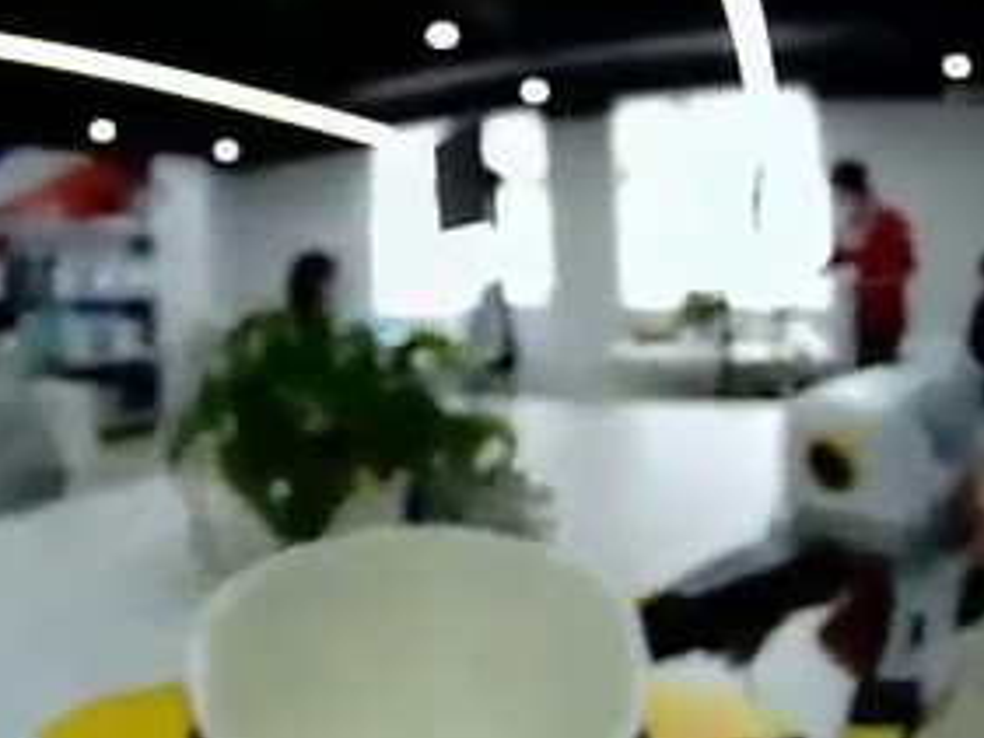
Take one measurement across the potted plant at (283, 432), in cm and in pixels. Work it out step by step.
Real size ≈ 31.5 cm
Endpoints: (174, 459), (446, 393)
Apparent size = √((446 − 174)² + (459 − 393)²) = 280 px
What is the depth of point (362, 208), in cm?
593.4
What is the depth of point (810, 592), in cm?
30.0
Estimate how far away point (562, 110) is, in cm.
544.3
